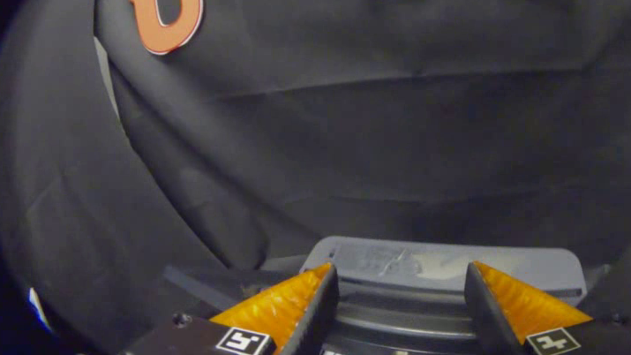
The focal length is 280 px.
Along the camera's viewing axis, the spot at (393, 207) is 669 mm out.
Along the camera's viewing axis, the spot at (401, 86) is 462 mm out.
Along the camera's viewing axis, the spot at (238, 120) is 677 mm out.
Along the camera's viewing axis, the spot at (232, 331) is 83 mm out.
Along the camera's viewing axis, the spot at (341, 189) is 697 mm out.
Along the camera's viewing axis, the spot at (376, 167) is 608 mm out.
